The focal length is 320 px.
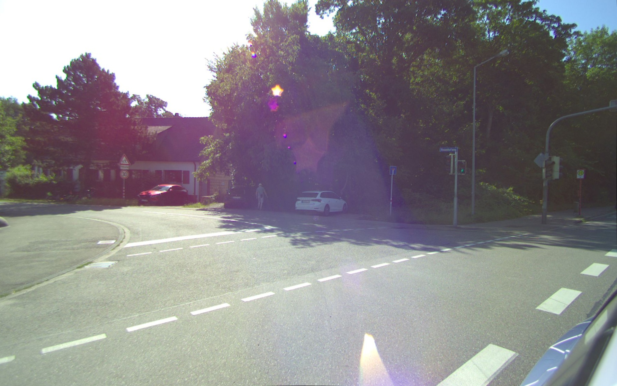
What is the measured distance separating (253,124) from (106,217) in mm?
8344

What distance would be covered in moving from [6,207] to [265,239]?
18.9 metres

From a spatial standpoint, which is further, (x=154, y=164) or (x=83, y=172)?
(x=154, y=164)

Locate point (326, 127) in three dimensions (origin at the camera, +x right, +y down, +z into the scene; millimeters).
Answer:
(1391, -3821, 20500)

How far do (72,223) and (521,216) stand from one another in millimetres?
23702

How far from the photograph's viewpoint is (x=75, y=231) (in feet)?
32.9

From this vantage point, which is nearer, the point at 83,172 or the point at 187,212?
the point at 187,212

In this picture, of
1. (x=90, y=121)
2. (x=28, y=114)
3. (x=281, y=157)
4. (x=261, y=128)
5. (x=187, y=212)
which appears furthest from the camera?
(x=90, y=121)

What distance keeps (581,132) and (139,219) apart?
42284mm

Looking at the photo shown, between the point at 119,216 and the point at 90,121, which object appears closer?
the point at 119,216

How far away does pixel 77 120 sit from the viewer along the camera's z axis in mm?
22860

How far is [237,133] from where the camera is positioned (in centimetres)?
2147

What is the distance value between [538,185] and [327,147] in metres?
18.7

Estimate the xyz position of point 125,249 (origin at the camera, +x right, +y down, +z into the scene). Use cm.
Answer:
(-429, 138, 767)

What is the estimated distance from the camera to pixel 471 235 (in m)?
10.9

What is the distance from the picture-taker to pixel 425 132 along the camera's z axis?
1028 inches

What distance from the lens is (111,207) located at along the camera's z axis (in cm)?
1916

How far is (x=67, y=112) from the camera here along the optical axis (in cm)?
2372

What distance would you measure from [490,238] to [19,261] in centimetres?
1220

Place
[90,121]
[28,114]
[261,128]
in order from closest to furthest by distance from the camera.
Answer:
[261,128] < [28,114] < [90,121]

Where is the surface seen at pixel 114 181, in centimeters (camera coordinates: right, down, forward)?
(-1617, -60, 2717)

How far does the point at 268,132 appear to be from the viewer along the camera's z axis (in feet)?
65.9

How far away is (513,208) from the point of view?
20.5m
